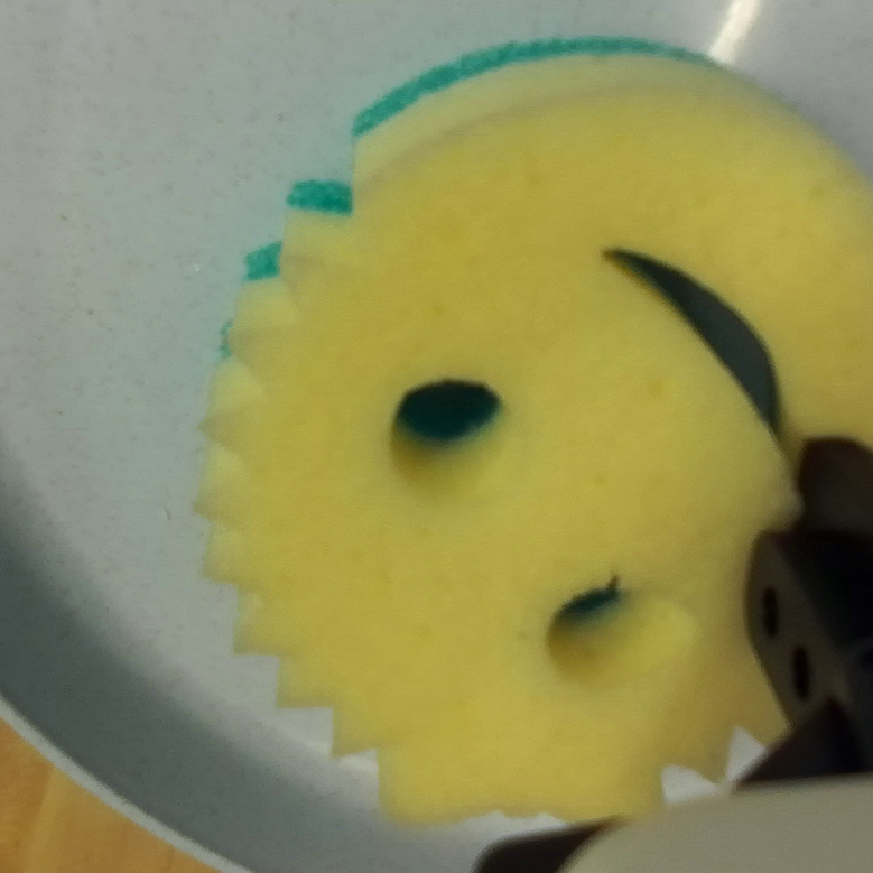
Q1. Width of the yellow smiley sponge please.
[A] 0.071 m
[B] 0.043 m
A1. A

